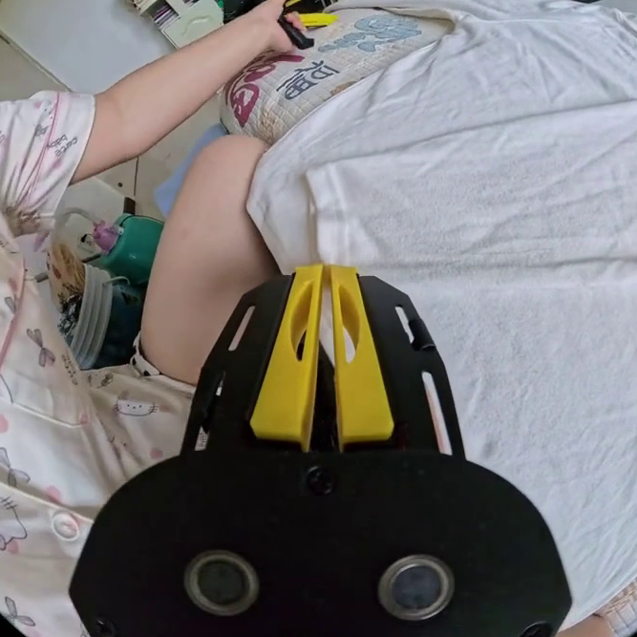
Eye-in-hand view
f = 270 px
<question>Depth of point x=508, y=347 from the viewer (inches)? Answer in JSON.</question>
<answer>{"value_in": 5.1}</answer>
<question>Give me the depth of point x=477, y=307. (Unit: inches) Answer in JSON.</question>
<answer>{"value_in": 5.5}</answer>
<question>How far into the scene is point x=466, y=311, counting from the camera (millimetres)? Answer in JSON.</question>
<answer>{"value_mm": 143}</answer>
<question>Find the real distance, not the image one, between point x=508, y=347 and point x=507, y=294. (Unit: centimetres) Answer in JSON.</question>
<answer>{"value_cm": 3.1}</answer>
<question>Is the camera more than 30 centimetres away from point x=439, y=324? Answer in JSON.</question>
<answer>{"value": false}</answer>
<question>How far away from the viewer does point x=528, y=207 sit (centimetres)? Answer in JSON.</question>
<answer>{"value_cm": 13.2}</answer>
